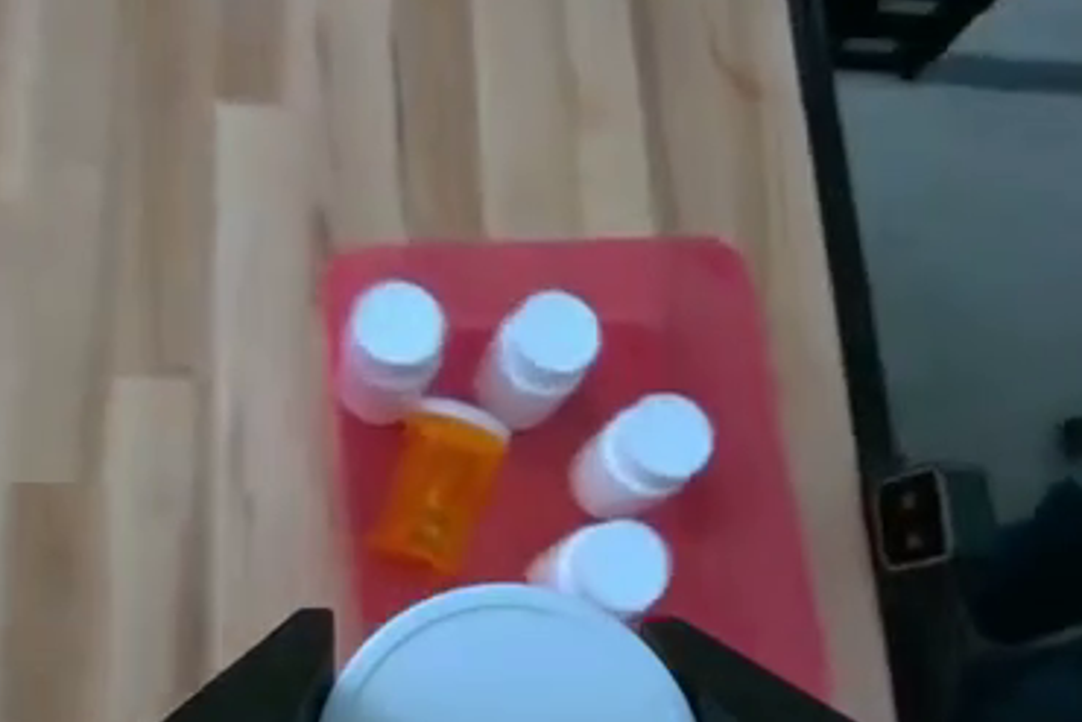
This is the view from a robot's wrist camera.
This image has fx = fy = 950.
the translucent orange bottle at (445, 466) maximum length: 70 mm
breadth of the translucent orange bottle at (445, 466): 43 mm
